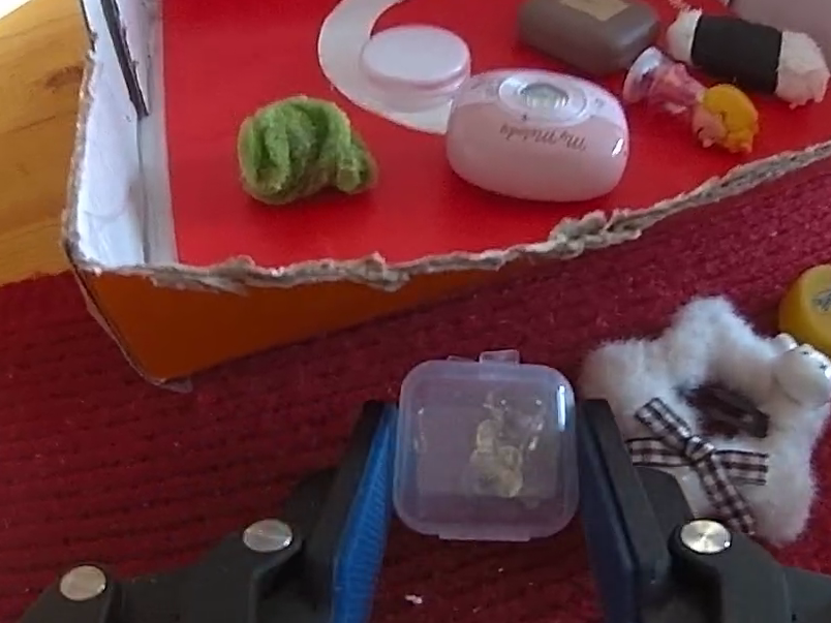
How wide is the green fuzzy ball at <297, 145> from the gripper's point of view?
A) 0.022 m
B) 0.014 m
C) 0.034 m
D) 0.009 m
C) 0.034 m
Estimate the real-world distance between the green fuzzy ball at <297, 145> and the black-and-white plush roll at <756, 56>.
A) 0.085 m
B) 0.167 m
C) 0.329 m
B) 0.167 m
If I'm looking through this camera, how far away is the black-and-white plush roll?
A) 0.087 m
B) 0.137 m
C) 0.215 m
C) 0.215 m
